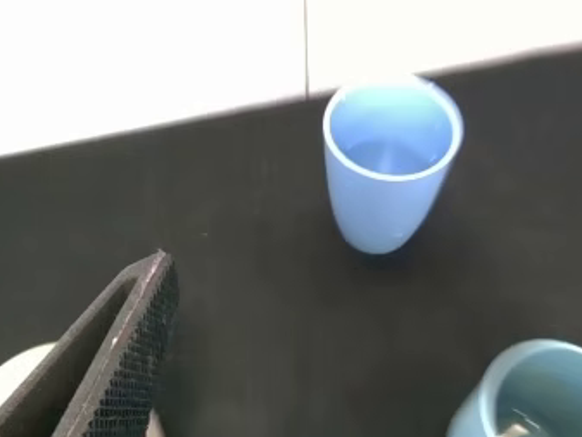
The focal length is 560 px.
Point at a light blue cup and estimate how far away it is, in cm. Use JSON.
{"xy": [392, 125], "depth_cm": 35.5}
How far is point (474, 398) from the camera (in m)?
0.273
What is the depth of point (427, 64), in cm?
49.2
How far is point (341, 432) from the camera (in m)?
0.340
